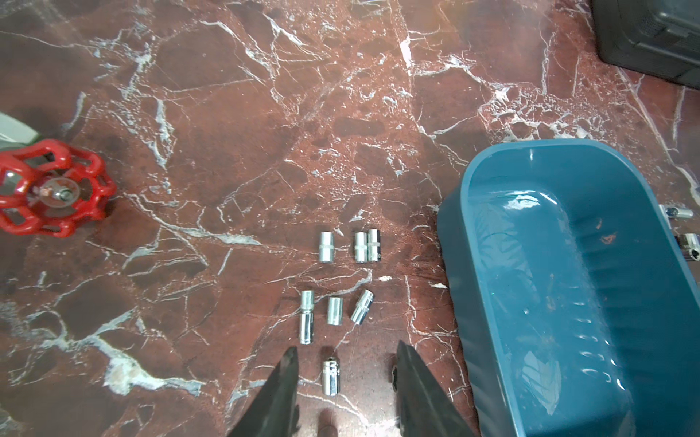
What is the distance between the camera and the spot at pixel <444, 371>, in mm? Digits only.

201

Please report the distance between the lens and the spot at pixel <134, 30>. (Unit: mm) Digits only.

246

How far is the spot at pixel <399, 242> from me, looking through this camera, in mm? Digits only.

225

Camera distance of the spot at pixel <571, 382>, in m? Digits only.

0.209

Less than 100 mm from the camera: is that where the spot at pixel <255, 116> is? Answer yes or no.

no

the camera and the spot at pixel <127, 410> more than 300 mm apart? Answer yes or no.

no

